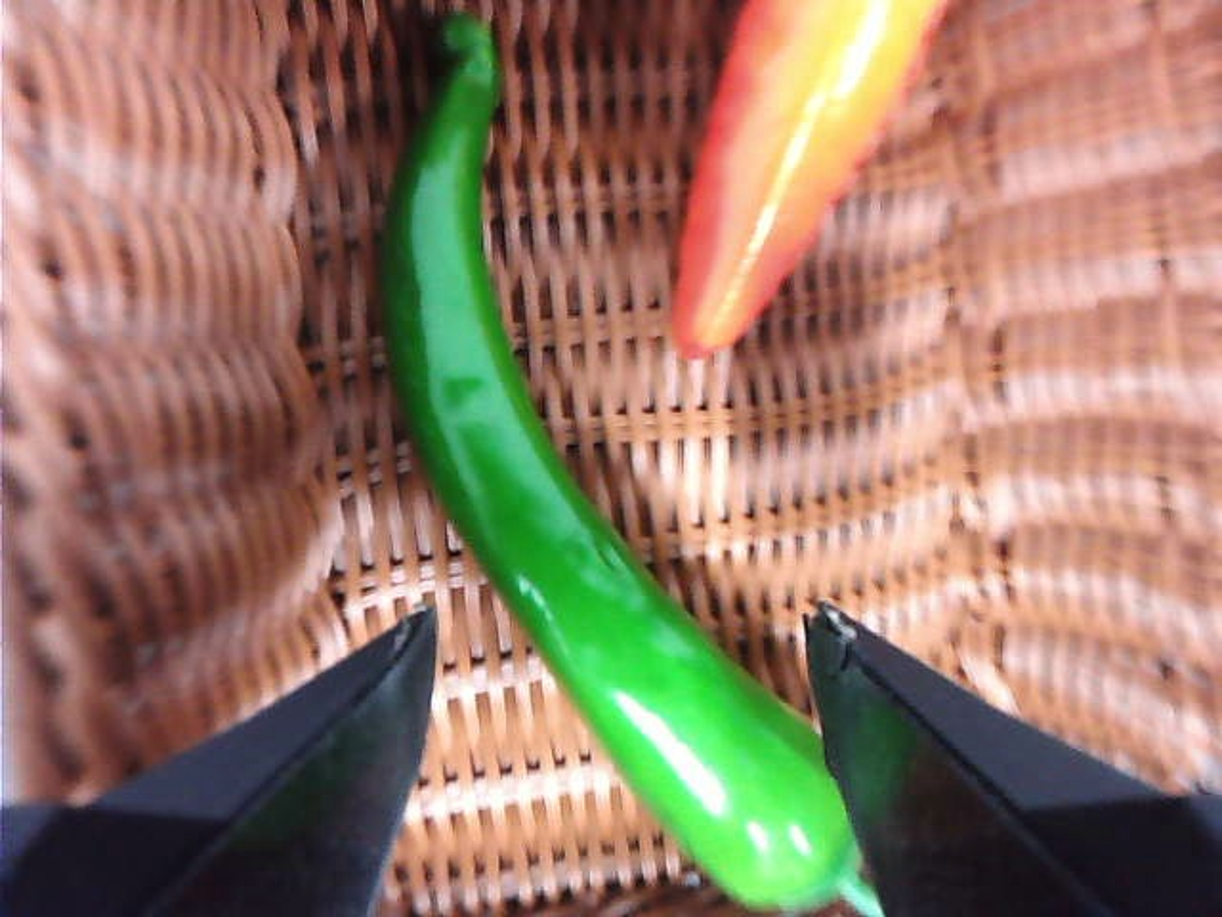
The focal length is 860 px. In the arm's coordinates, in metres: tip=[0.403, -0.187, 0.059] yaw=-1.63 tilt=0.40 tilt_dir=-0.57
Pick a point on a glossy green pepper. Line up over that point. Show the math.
Glossy green pepper: at (554, 554)
Where the gripper would land: (609, 619)
Offset right in the image ≈ -0.009 m
Offset up in the image ≈ 0.011 m
Image right, in the arm's axes = (cos(yaw), sin(yaw)) = (cos(-1.63), sin(-1.63)) = (-0.059, -0.998)
Image up, in the arm's axes = (-sin(yaw), cos(yaw)) = (0.998, -0.059)
Move = offset right × image right + offset up × image up = -0.009 × (-0.059, -0.998) + 0.011 × (0.998, -0.059) = (0.012, 0.008) m
Target = tip + move = (0.403, -0.187) + (0.012, 0.008) = (0.415, -0.179) m
Length of the move = √(0.012² + 0.008²) = 0.014 m
Lined up already (within 0.02 m)? 0.014 < 0.02, so yes
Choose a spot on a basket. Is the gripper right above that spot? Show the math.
Basket: at (172, 383)
Where the gripper would land: (609, 619)
Offset right in the image ≈ -0.065 m
Offset up in the image ≈ 0.038 m
Image right, in the arm's axes = (cos(yaw), sin(yaw)) = (cos(-1.63), sin(-1.63)) = (-0.059, -0.998)
Image up, in the arm's axes = (-sin(yaw), cos(yaw)) = (0.998, -0.059)
Move = offset right × image right + offset up × image up = -0.065 × (-0.059, -0.998) + 0.038 × (0.998, -0.059) = (0.042, 0.063) m
Target = tip + move = (0.403, -0.187) + (0.042, 0.063) = (0.445, -0.124) m
Length of the move = √(0.042² + 0.063²) = 0.076 m
Lined up (within 0.02 m)? 0.076 ≥ 0.02, so no
